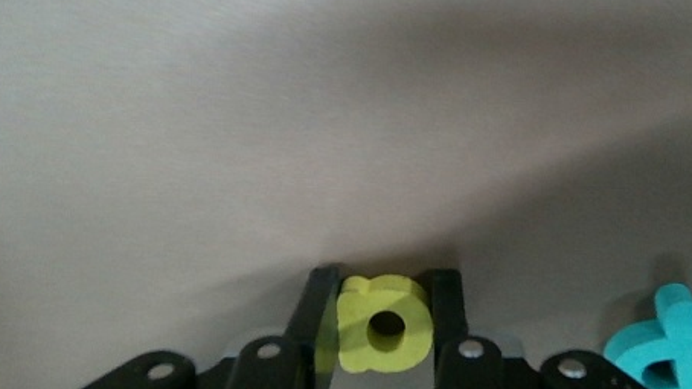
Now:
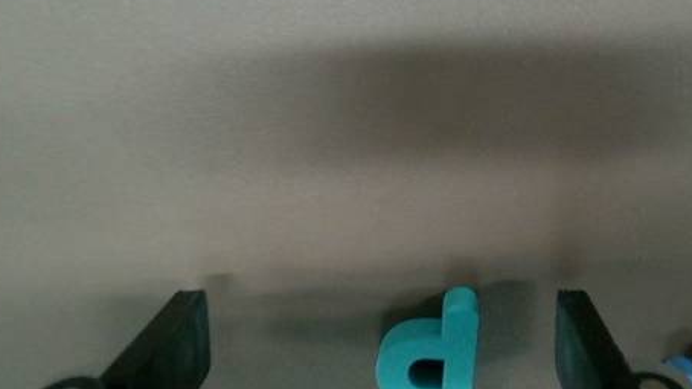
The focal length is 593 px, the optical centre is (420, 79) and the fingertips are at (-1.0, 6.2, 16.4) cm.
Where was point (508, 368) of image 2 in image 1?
out of view
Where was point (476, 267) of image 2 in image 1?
[679, 262]
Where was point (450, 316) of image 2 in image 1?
[669, 315]
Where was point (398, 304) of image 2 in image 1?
[612, 311]
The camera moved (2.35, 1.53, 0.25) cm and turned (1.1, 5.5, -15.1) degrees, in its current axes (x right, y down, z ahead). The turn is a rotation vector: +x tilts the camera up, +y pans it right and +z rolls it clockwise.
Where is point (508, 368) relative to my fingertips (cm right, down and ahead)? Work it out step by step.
In image 1: out of view, so can't triangulate
Depth ≈ 15.9 cm
Right of the camera = (x - centre x) · depth / focal length = (508 - 420) · 15.9 / 593 = 2.4 cm
Down from the camera = (y - centre y) · depth / focal length = (368 - 79) · 15.9 / 593 = 7.7 cm
From the fingertips = (right, down, depth) - fingertips = (2.4, 7.7, 15.9) - (-1.0, 6.2, 16.4) = (3.4, 1.5, -0.5) cm
Between the fingers? maybe
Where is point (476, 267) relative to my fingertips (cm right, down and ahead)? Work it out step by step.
In image 1: (679, 262)
Lens distortion: small
Without the rotation = (679, 262) rotated by (-1.1, -5.5, 15.1) degrees = (560, 321)
Parallax in x = 560 - 476 = 84 px
Pixels from centre = 560 - 420 = 140 px
Depth = (focal length · move right - pixels from centre · move ahead) / parallax = (593 · 2.35 - 140 · 0.25) / 84 = (1393.55 - 35) / 84 = 1358.55 / 84 = 16.2 cm
Right of the camera = (x - centre x) · depth / focal length = (476 - 420) · 16.2 / 593 = 1.5 cm
Down from the camera = (y - centre y) · depth / focal length = (267 - 79) · 16.2 / 593 = 5.1 cm
From the fingertips = (right, down, depth) - fingertips = (1.5, 5.1, 16.2) - (-1.0, 6.2, 16.4) = (2.5, -1.1, -0.2) cm
Between the fingers? maybe
